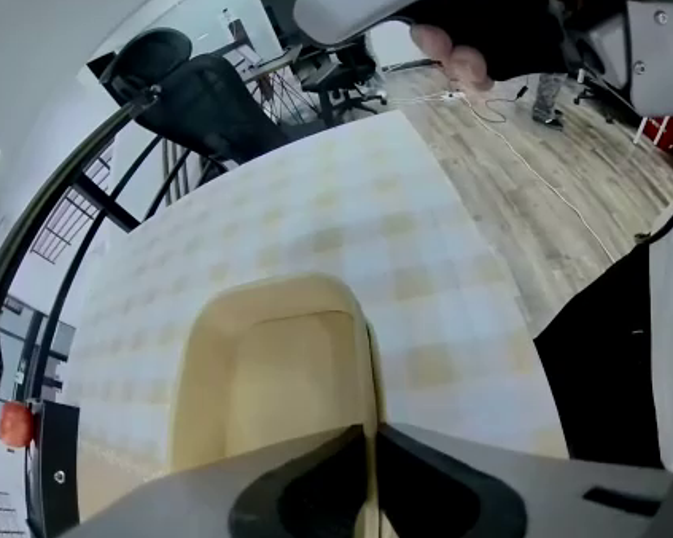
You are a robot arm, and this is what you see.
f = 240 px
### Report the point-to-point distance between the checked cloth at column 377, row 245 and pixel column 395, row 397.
roughly 13.8cm

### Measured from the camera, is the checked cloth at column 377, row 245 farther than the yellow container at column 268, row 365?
yes

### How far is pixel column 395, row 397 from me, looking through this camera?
roughly 15.0cm

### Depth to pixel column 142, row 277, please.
roughly 37.4cm

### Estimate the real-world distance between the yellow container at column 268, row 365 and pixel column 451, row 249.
roughly 17.8cm

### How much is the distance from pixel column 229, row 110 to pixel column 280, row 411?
roughly 86.2cm

